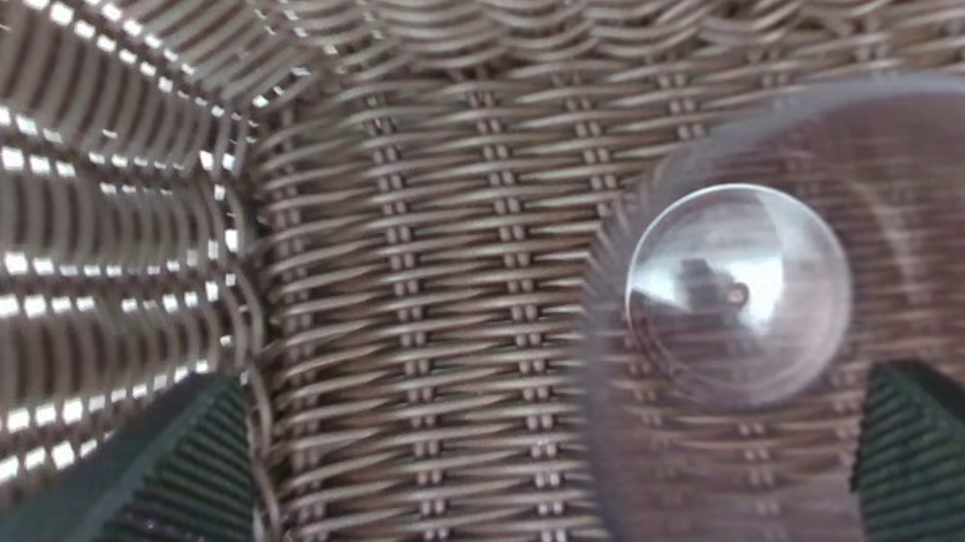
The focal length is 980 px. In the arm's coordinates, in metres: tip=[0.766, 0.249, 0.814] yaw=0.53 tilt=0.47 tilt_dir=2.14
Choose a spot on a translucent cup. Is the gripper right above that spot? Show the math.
Translucent cup: at (809, 316)
Where the gripper would land: (549, 323)
Offset right in the image ~ 0.057 m
Offset up in the image ~ 0.002 m
Image right, in the arm's axes = (cos(yaw), sin(yaw)) = (cos(0.53), sin(0.53)) = (0.863, 0.506)
Image up, in the arm's axes = (-sin(yaw), cos(yaw)) = (-0.506, 0.863)
Move = offset right * image right + offset up * image up = 0.057 * (0.863, 0.506) + 0.002 * (-0.506, 0.863) = (0.048, 0.031) m
Target = tip + move = (0.766, 0.249) + (0.048, 0.031) = (0.814, 0.280) m
Distance to move = sqrt(0.048**2 + 0.031**2) = 0.057 m
Lined up (within 0.02 m)? 0.057 >= 0.02, so no
